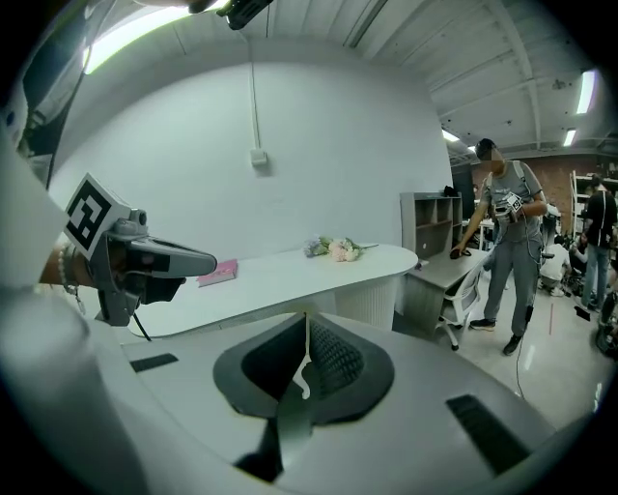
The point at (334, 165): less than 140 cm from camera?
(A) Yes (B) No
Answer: A
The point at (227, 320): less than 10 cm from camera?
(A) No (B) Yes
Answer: A
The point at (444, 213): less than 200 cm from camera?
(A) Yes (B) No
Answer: A
